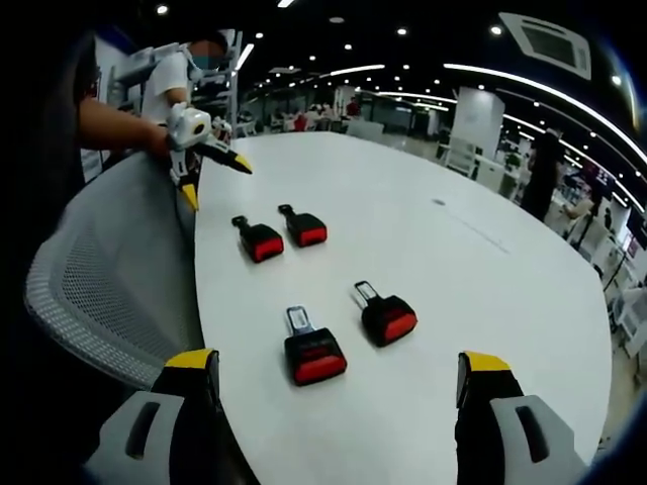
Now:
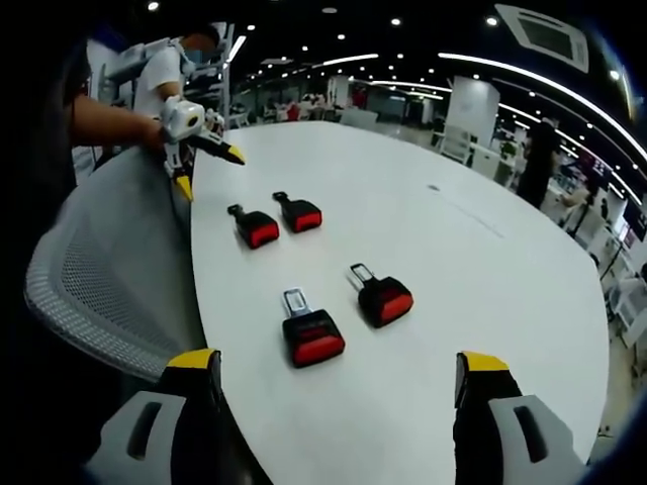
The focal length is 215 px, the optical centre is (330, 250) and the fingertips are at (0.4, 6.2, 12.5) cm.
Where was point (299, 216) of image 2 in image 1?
[304, 231]
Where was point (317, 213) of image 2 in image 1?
[322, 228]
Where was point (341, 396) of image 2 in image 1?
[342, 415]
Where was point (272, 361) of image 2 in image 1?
[273, 377]
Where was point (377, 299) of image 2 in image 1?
[381, 318]
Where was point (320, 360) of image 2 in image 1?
[322, 379]
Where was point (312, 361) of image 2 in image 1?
[314, 379]
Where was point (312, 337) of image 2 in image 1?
[314, 357]
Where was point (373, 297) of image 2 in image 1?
[377, 316]
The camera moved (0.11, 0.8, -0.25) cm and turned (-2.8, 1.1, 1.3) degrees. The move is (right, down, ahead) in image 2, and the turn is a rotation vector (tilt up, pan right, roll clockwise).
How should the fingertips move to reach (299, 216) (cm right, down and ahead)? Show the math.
Same point in image 1: (304, 231)
Lens distortion: small
With the camera's turn undone = (304, 231) rotated by (2.8, -1.1, -1.3) degrees = (299, 221)
Shift in y = 221 - 216 = 5 px, too small to triangulate
Estimated depth ~ 33.3 cm
Right of the camera = (x - centre x) * depth / focal length = (299 - 330) * 33.3 / 215 = -4.8 cm
Down from the camera = (y - centre y) * depth / focal length = (216 - 250) * 33.3 / 215 = -5.3 cm
Offset = (right, down, depth) - fingertips = (-4.8, -5.3, 33.3) - (0.4, 6.2, 12.5) = (-5.2, -11.5, 20.8) cm
Between the fingers? no
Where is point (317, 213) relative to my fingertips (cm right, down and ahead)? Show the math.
Same point in image 1: (322, 228)
Lens distortion: small
With the camera's turn undone = (322, 228) rotated by (2.8, -1.1, -1.3) degrees = (317, 218)
Shift in y = 218 - 213 = 5 px, too small to triangulate
Estimated depth ~ 34.6 cm
Right of the camera = (x - centre x) * depth / focal length = (317 - 330) * 34.6 / 215 = -2.1 cm
Down from the camera = (y - centre y) * depth / focal length = (213 - 250) * 34.6 / 215 = -6.0 cm
Offset = (right, down, depth) - fingertips = (-2.1, -6.0, 34.6) - (0.4, 6.2, 12.5) = (-2.5, -12.2, 22.1) cm
Between the fingers? no
